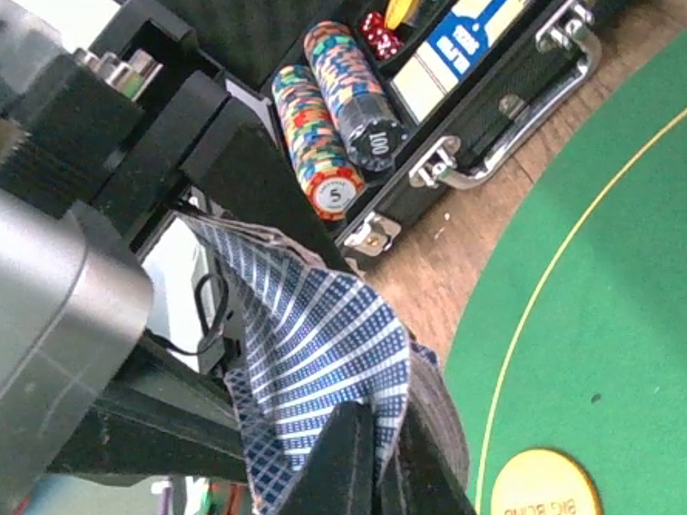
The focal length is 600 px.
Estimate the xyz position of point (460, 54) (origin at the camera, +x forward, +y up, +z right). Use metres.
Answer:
(0.335, 0.116, 0.067)

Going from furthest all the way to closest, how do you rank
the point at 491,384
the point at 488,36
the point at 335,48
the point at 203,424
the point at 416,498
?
1. the point at 335,48
2. the point at 488,36
3. the point at 491,384
4. the point at 203,424
5. the point at 416,498

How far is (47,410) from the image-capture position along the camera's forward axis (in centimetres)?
6.6

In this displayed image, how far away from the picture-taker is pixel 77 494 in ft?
2.050

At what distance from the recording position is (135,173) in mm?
121

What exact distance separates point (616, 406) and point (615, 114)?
0.136 m

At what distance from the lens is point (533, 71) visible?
29.8 cm

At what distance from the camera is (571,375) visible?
0.855ft

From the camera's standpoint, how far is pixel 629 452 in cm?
23.4

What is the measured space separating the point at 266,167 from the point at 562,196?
204 mm

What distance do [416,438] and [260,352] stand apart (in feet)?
0.219

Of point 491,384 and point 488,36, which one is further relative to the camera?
point 488,36

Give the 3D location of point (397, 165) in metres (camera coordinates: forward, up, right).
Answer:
(0.327, 0.050, 0.030)

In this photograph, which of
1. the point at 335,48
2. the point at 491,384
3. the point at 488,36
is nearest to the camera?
the point at 491,384

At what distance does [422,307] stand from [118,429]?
9.24 inches

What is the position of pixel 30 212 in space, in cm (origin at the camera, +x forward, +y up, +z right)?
(6.3, 0.5, -3.2)

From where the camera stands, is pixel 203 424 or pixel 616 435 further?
pixel 616 435

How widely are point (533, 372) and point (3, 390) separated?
0.813 feet

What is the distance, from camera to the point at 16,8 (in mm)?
65

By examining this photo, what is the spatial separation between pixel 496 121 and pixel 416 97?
59 millimetres

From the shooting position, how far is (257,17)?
47.3cm

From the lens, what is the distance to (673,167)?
25.2 cm

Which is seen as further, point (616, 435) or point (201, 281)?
point (201, 281)
